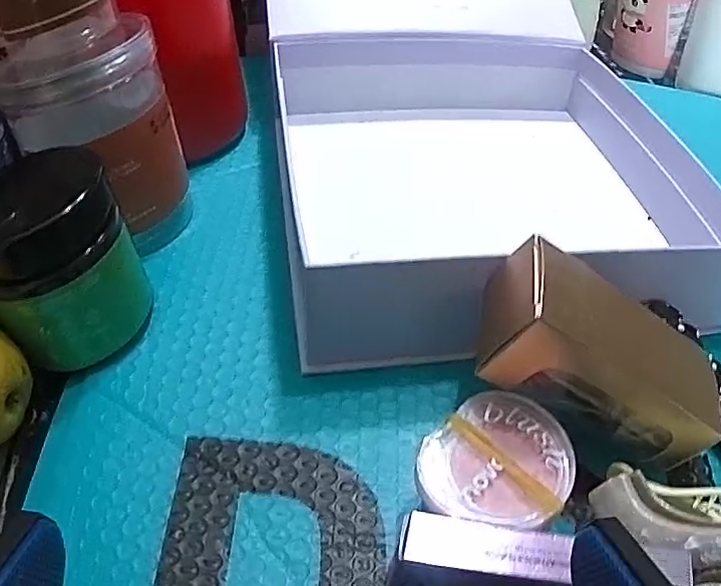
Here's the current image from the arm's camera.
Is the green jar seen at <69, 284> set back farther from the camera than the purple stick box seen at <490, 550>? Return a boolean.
True
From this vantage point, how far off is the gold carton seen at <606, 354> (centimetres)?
Around 20 centimetres.
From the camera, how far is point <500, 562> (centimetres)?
Estimated at 15 centimetres.
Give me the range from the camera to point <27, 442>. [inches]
I'd estimate 9 inches.
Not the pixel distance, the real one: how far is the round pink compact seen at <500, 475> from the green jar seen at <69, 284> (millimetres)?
Looks like 176 millimetres.
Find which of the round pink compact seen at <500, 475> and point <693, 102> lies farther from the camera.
Point <693, 102> is more distant.
